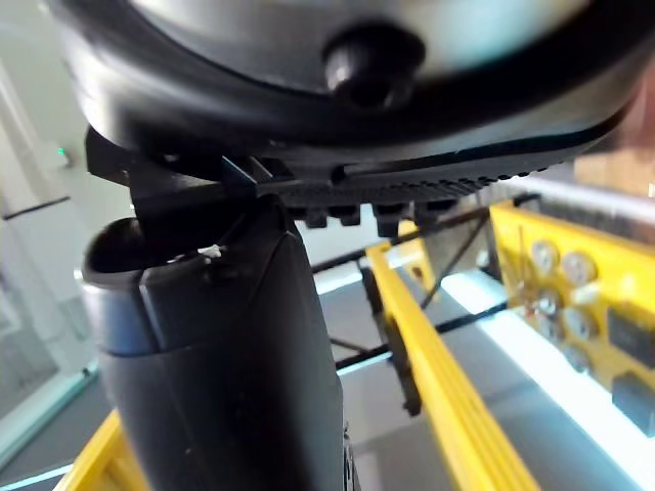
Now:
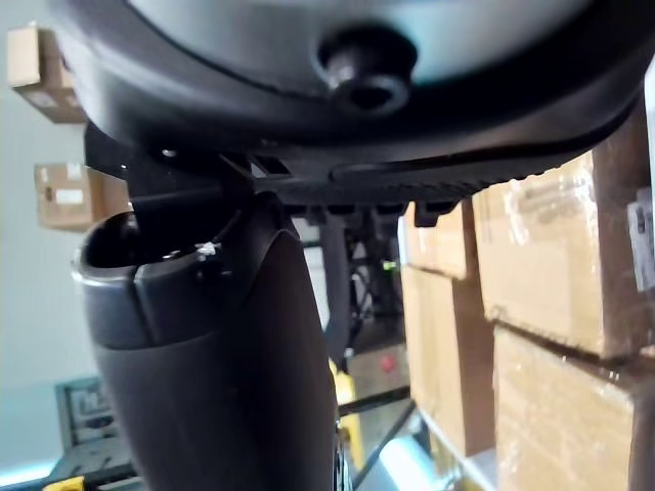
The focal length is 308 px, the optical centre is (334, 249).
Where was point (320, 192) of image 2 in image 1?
on the gripper
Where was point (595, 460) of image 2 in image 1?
out of view
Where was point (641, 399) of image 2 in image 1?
out of view
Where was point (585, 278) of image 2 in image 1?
out of view
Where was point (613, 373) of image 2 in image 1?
out of view
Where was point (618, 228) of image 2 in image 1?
out of view
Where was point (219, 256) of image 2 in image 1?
on the gripper
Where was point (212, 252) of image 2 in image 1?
moved
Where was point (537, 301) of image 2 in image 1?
out of view
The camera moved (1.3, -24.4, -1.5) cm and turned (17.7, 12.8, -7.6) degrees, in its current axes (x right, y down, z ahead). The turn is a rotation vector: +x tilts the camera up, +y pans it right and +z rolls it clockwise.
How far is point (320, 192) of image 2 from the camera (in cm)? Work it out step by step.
In image 1: it moves with the camera, so can't triangulate
Depth by eye ~ 8.5 cm
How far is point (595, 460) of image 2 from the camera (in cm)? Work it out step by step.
In image 1: out of view, so can't triangulate
Depth by eye ~ 24.7 cm
